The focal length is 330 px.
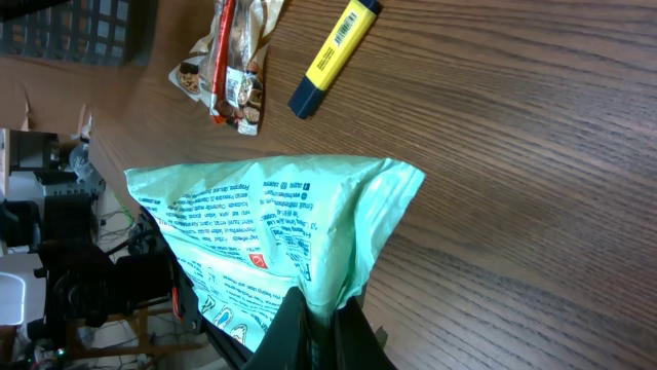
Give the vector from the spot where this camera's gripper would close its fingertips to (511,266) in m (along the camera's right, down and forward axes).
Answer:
(0.116, 0.017, 0.112)

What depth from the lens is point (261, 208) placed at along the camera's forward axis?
0.317 feet

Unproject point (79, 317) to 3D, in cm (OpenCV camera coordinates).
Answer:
(-26.8, 14.5, 35.9)

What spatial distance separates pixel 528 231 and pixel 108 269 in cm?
42.6

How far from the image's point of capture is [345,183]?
82mm

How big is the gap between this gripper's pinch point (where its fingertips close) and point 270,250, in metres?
0.023

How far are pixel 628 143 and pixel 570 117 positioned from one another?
1.15 inches

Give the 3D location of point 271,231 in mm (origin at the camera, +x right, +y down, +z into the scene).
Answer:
(-16, 14, 97)

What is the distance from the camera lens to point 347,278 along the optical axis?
0.284 ft

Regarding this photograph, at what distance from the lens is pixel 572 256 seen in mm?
186

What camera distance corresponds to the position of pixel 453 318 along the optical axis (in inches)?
9.09

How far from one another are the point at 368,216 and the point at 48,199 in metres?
4.292

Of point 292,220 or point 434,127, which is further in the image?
point 434,127

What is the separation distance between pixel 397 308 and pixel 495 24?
0.696ft

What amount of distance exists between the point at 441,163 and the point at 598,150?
8.7cm

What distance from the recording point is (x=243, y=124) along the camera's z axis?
0.370m

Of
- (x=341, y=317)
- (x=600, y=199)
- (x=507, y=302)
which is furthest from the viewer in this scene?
(x=507, y=302)

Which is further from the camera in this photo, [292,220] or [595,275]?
[595,275]

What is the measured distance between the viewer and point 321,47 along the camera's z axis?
0.311 m

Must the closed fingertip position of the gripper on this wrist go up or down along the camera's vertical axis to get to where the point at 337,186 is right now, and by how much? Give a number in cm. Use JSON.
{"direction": "up", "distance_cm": 3.4}

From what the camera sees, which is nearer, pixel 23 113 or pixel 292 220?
pixel 292 220

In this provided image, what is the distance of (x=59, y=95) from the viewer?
2.404 ft

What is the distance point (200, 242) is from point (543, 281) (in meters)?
0.193

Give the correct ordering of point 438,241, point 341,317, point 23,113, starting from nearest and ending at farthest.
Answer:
point 341,317 → point 438,241 → point 23,113

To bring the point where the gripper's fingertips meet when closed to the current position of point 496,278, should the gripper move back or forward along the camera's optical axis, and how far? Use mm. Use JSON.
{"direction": "forward", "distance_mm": 117}

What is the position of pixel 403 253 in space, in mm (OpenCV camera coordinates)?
(60, 54, 256)

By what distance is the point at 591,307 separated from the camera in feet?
0.592
